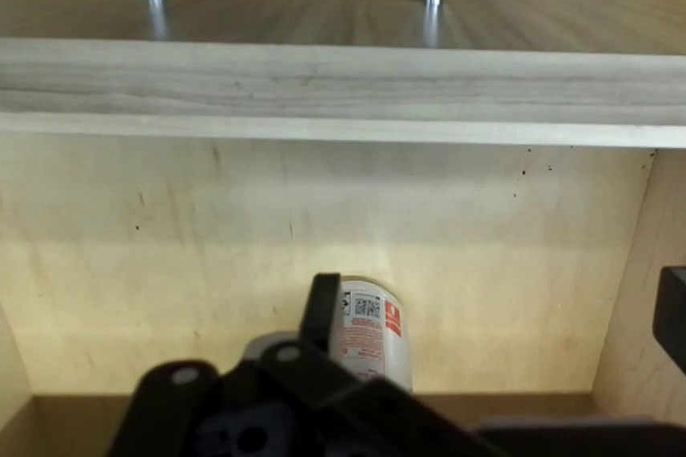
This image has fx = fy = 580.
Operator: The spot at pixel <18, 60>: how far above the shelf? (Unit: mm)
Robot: 108 millimetres
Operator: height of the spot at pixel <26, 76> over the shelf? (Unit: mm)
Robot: 107 millimetres
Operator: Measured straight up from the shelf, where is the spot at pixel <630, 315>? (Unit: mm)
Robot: 19 millimetres
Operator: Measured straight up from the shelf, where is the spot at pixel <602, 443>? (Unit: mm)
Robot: 204 millimetres
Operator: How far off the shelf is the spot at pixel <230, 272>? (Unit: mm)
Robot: 0 millimetres
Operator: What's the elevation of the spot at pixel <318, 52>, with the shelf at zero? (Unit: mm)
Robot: 107 millimetres
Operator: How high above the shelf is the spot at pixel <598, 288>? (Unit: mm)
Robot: 0 millimetres
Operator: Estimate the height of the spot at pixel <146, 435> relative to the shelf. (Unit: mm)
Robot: 201 millimetres
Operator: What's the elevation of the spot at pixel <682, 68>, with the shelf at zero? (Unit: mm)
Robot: 108 millimetres
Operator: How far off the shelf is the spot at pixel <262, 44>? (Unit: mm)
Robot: 106 millimetres
